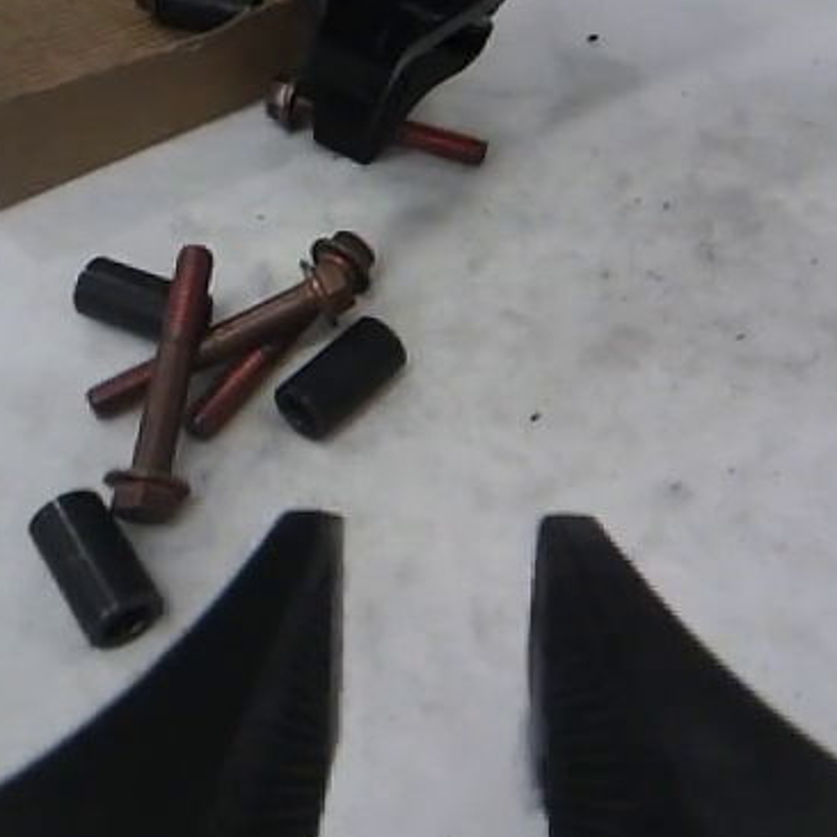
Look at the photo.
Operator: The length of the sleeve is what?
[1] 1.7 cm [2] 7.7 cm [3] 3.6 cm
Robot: [3]
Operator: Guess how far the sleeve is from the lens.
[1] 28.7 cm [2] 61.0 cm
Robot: [1]
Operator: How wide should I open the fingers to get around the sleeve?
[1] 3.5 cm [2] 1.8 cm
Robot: [2]
